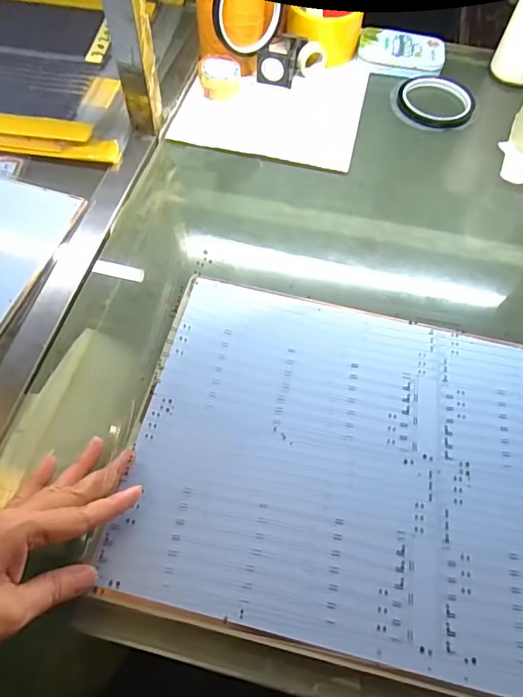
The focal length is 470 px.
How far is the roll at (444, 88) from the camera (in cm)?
57.1
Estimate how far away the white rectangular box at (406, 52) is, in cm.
60.6
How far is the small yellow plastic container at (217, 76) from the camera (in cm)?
55.9
